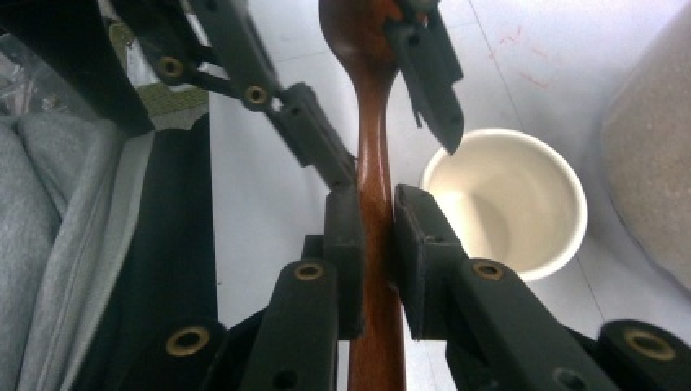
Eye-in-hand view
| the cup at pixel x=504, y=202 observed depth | 185 mm |
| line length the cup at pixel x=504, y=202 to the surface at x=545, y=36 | 141 mm |
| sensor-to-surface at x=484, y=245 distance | 194 mm |
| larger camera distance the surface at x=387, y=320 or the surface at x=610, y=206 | the surface at x=610, y=206 |
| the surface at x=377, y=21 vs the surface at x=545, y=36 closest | the surface at x=377, y=21 |
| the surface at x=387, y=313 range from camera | 85 mm |
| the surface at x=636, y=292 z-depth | 184 mm |
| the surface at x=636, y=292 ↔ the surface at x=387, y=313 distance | 175 mm |
